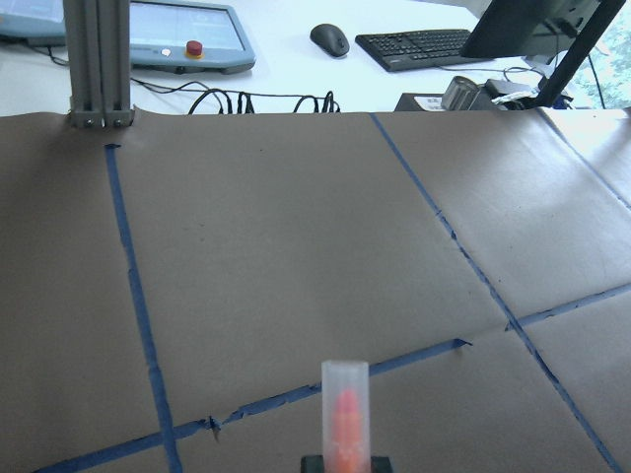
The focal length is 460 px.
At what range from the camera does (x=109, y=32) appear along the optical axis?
46.8cm

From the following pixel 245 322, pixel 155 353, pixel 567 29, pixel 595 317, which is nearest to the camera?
pixel 155 353

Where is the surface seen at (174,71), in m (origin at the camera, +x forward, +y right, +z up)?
(0.831, -0.257, 0.304)

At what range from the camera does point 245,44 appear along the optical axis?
3.007ft

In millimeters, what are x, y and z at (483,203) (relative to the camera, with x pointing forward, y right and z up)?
(677, 247, 53)

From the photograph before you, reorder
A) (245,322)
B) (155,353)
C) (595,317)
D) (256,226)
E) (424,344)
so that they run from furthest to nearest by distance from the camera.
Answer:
(595,317)
(256,226)
(424,344)
(245,322)
(155,353)

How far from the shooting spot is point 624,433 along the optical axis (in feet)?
1.569

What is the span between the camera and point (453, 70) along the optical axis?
118.1 centimetres

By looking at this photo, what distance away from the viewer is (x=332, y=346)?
0.451m

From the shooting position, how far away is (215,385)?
1.293ft

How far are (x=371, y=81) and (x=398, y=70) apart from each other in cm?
11.4

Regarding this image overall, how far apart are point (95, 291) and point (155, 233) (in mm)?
88

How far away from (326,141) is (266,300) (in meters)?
0.295

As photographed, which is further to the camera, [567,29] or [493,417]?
[567,29]

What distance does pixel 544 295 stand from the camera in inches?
23.00

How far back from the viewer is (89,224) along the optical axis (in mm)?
464

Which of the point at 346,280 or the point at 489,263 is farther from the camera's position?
the point at 489,263

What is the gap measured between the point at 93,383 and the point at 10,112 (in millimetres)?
504

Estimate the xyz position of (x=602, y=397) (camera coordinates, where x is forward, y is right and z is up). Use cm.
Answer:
(50.2, 31.6, -17.5)

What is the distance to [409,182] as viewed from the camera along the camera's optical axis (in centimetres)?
65.8

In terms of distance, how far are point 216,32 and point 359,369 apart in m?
0.916

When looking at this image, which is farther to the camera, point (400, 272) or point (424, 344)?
point (400, 272)

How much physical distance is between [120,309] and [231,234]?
0.142 meters
